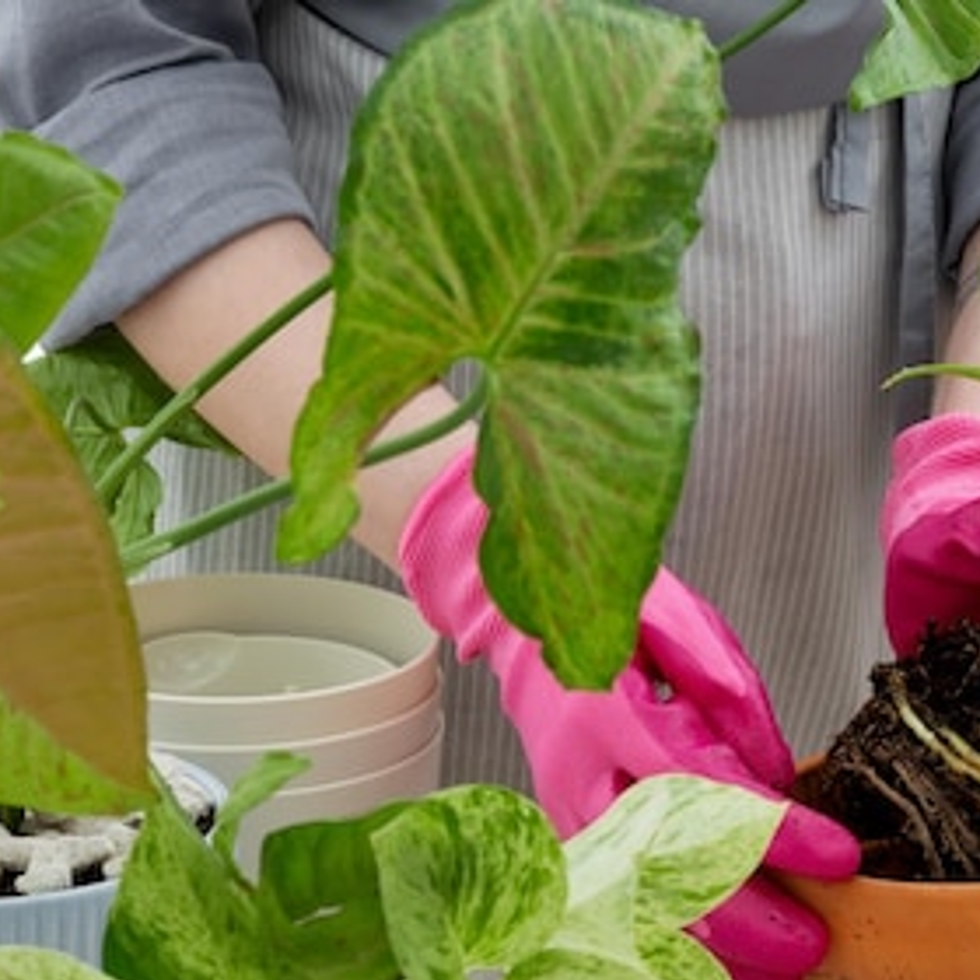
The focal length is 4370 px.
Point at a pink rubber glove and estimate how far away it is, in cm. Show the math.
Location: (638, 729)
Edges: (421, 498), (827, 946)
Span in pixels = sqrt((827 - 421)**2 + (946 - 498)**2) = 605 px
Actual span ~ 21.0 cm
Depth = focal length * actual span / span in pixels = 4370 * 21.0 / 605 = 151.7 cm
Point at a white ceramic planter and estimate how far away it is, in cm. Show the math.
Location: (295, 691)
Edges: (134, 610), (439, 750)
Span in pixels = sqrt((439 - 134)**2 + (750 - 610)**2) = 336 px
Actual span ~ 12.6 cm
Depth = focal length * actual span / span in pixels = 4370 * 12.6 / 336 = 163.9 cm
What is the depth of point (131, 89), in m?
1.723
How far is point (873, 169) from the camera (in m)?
1.921
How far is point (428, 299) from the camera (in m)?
0.960
